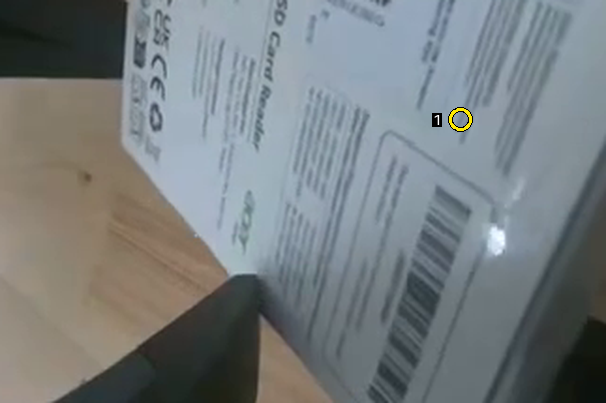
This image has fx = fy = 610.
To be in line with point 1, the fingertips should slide 0.1 inches to the right.
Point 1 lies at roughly 2.7 inches from the camera.
